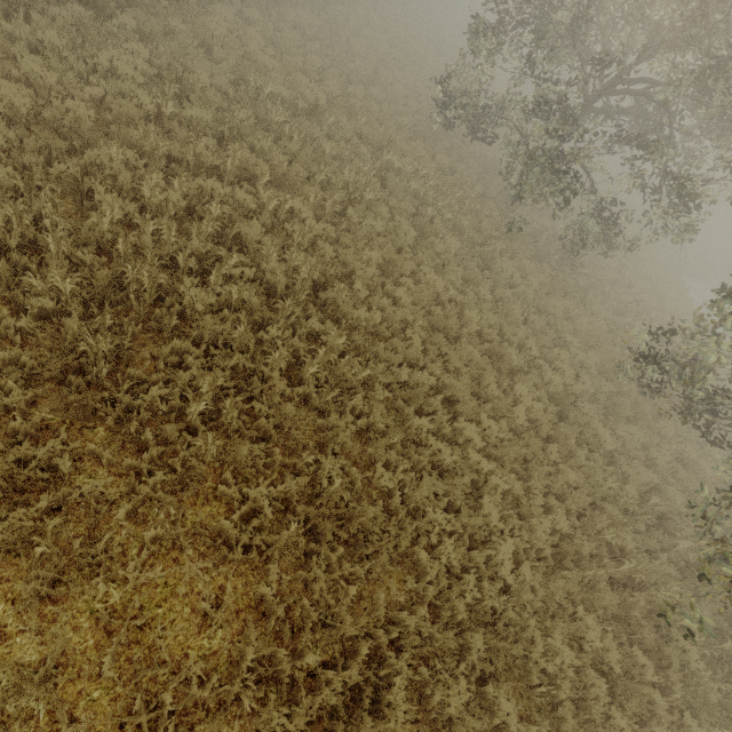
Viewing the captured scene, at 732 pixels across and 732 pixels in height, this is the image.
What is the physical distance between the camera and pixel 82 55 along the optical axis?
801cm

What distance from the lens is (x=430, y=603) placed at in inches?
217

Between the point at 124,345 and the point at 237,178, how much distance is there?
16.8 ft

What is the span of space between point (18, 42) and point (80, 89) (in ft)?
5.12

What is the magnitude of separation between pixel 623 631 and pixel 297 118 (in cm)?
1501

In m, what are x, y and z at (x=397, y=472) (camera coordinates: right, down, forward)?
(0.53, 1.80, 6.16)

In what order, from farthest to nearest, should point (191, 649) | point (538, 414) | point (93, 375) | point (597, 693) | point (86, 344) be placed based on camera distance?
point (538, 414)
point (597, 693)
point (93, 375)
point (86, 344)
point (191, 649)

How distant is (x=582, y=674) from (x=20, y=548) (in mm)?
7970

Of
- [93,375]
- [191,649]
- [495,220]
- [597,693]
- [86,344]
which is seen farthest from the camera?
[495,220]

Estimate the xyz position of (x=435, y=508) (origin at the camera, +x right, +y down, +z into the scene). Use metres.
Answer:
(1.18, 2.43, 6.25)

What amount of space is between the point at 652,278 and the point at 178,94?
86.9 feet

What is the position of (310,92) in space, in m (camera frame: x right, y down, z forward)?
(-1.96, -9.67, 12.92)

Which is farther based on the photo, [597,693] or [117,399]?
[597,693]

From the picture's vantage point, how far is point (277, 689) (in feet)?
13.6

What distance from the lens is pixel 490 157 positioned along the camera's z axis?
770 inches

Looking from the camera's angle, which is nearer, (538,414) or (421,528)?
(421,528)

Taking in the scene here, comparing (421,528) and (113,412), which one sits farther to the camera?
(421,528)

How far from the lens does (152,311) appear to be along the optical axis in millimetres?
5844

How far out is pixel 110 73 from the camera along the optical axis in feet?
27.3

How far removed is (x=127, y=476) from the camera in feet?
14.8

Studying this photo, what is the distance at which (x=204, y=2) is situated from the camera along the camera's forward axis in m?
12.5

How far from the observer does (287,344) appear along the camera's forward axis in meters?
6.49

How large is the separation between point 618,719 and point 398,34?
3378 cm
